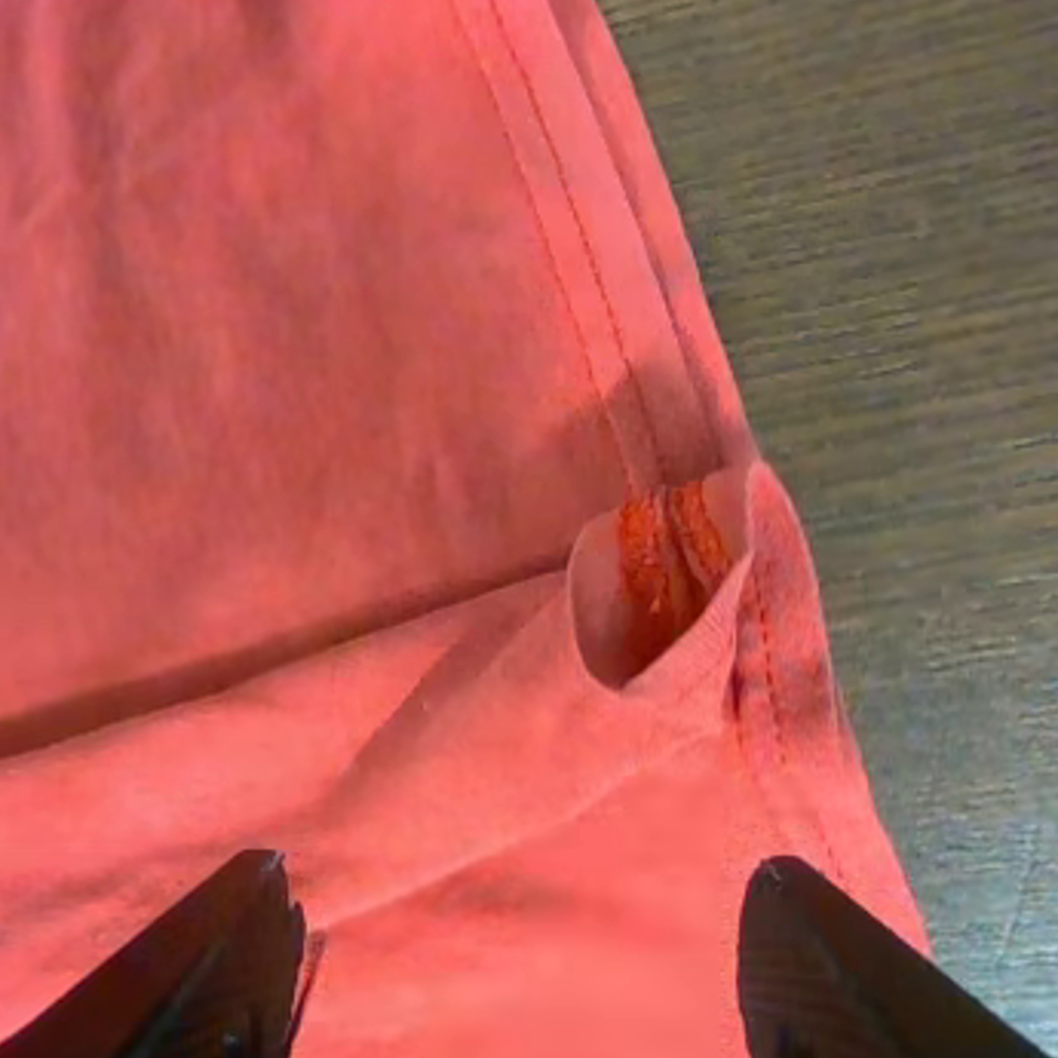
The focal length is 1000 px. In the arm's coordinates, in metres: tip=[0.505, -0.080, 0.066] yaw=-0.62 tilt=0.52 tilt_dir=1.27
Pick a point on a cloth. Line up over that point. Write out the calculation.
Cloth: pixel (173, 513)
Where the gripper would land: (589, 779)
Gap right in the image ≈ -0.077 m
Gap up in the image ≈ 0.044 m
Image right, in the arm's axes = (cos(yaw), sin(yaw)) = (cos(-0.62), sin(-0.62)) = (0.814, -0.581)
Image up, in the arm's axes = (-sin(yaw), cos(yaw)) = (0.581, 0.814)
Move = gap right * image right + gap up * image up = -0.077 * (0.814, -0.581) + 0.044 * (0.581, 0.814) = (-0.037, 0.081) m
New position = tip + move = (0.505, -0.080) + (-0.037, 0.081) = (0.468, 0.001) m
Distance to move = sqrt((-0.037)^2 + 0.081^2) = 0.089 m
Lined up already (within 0.02 m)? 0.089 >= 0.02, so no
